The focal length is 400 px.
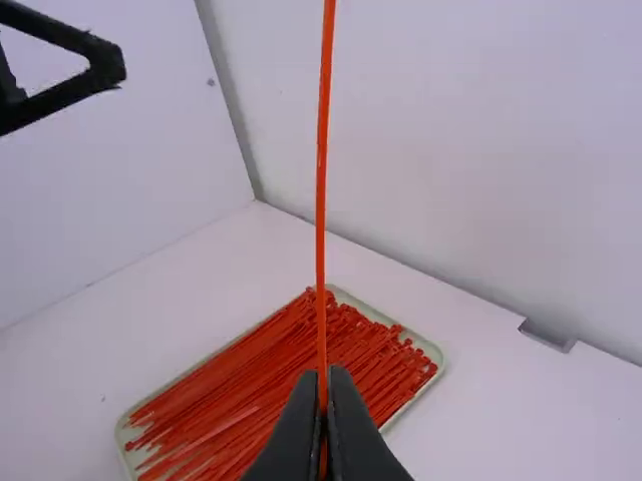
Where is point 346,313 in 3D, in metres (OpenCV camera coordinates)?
(0.037, 0.104, 0.605)

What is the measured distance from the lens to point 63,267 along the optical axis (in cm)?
77.5

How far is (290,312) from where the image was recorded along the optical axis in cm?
62.5

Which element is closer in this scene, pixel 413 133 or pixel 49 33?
pixel 49 33

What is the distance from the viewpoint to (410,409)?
46.1 cm

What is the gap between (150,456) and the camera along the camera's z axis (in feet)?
1.518

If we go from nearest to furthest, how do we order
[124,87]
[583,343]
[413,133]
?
[583,343] < [413,133] < [124,87]

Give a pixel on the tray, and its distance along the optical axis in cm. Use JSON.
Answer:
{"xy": [426, 352], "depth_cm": 52.2}

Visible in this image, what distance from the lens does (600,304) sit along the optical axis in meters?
0.477

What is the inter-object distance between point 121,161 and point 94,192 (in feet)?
0.266

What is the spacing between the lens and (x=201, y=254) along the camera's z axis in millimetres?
846

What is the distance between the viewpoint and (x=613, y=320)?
1.552ft

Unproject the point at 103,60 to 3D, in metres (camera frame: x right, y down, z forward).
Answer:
(-0.099, -0.084, 0.176)

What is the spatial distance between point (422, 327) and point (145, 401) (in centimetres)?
39.8

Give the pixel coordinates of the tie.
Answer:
(323, 180)

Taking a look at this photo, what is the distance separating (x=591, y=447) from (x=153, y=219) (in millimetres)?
840

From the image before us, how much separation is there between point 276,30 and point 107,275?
0.601m

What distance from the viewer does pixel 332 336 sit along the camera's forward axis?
0.566m
